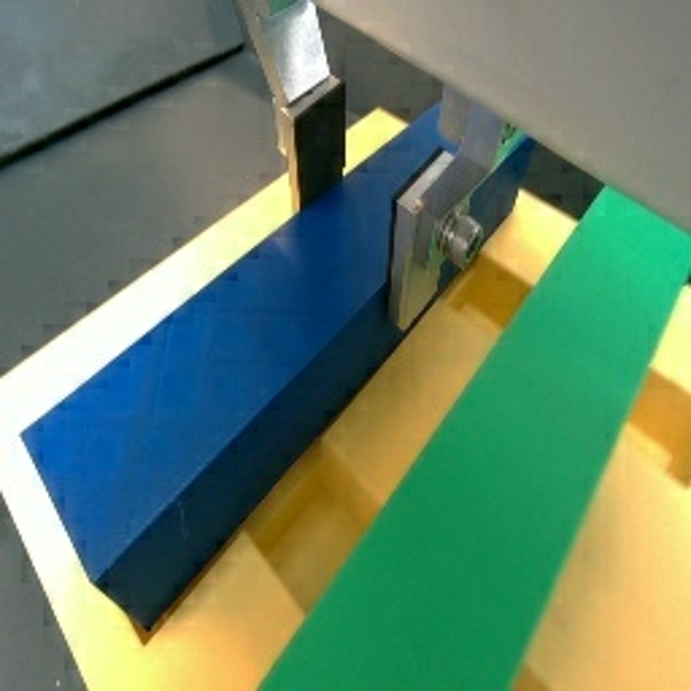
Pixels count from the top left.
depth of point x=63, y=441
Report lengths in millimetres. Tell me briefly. 99 mm, roughly.
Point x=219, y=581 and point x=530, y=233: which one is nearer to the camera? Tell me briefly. point x=219, y=581
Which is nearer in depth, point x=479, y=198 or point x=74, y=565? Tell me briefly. Pretty sure it's point x=74, y=565.
